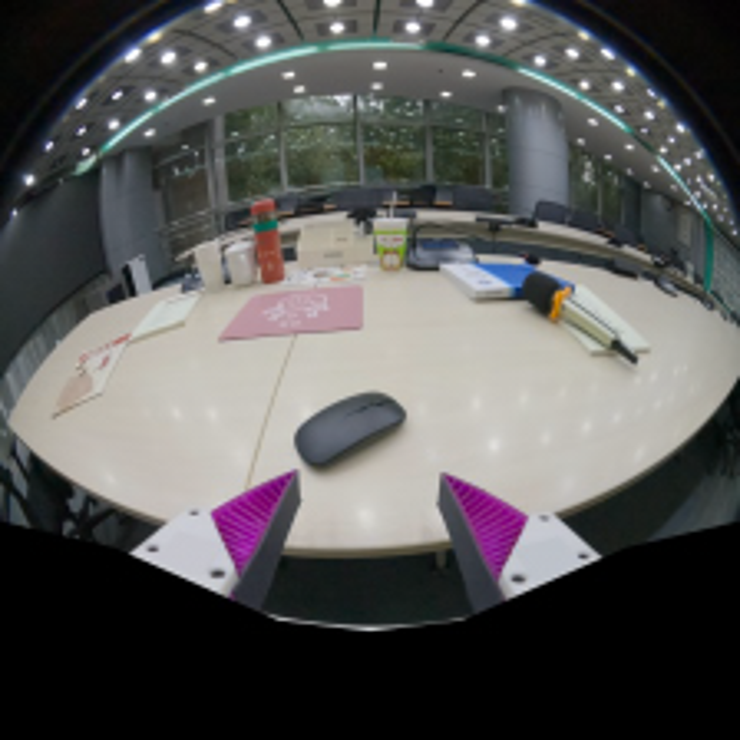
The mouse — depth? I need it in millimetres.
258 mm
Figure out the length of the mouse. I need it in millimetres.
106 mm
